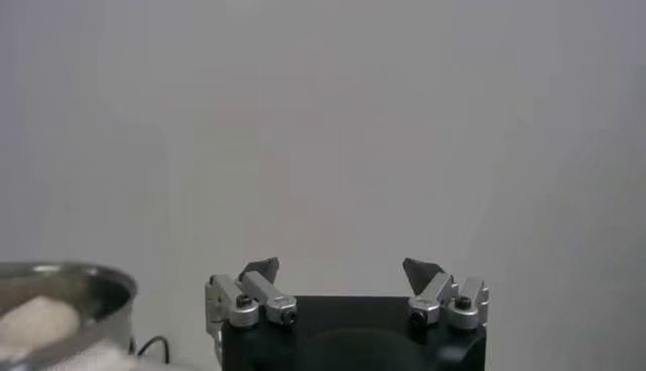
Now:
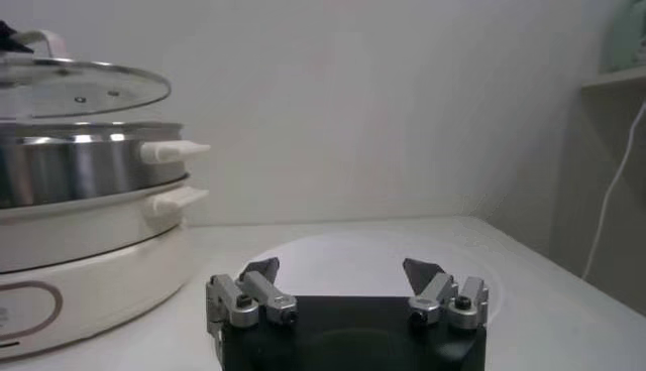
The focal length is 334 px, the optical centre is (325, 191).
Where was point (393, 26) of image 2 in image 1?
[466, 185]
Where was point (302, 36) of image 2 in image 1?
[339, 181]
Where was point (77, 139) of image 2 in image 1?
out of view
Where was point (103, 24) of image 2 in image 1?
[129, 138]
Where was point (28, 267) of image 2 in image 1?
out of view
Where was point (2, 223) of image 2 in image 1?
out of view
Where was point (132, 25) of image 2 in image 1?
[156, 142]
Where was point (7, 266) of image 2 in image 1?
out of view
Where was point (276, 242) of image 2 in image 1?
out of view
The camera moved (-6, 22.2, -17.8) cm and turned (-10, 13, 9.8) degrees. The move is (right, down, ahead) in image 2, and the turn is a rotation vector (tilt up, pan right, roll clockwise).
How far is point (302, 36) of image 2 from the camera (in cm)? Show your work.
Match in image 1: (339, 181)
Lens distortion: small
Corrected for the turn = (339, 181) rotated by (10, -13, -9.8) degrees = (255, 125)
Shift in y = 125 − 36 = 89 px
Pixels from centre = 125 − 191 = -66 px
Depth = (focal length × move down − pixels from centre × move ahead) / shift = (334 × 22.2 − (-66) × (-17.8)) / 89 = (7414.8 − 1174.8) / 89 = 6240 / 89 = 70.1 cm
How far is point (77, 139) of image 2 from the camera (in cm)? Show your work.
Match in image 1: out of view, so can't triangulate
Depth by eye ≈ 31.7 cm
